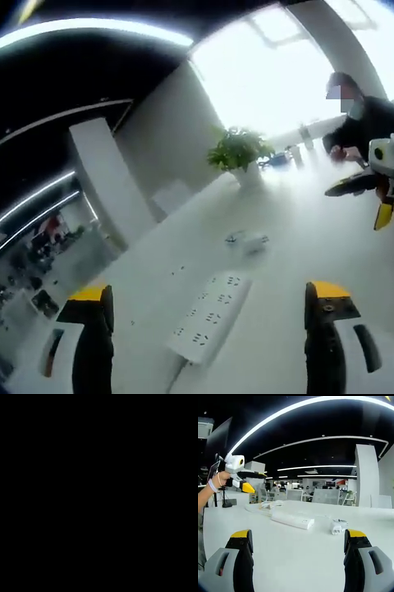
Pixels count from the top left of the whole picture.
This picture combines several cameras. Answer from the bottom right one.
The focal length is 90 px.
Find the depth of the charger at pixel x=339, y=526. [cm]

Roughly 27.7cm from the viewpoint.

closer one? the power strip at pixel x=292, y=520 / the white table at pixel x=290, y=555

Pretty sure it's the white table.

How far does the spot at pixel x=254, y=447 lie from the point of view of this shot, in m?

It's roughly 3.157m from the lens.

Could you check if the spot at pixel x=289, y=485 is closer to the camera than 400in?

yes

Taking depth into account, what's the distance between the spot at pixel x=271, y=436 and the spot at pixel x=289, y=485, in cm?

Close to 307.8cm.

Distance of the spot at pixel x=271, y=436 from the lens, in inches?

Looks like 96.2in.

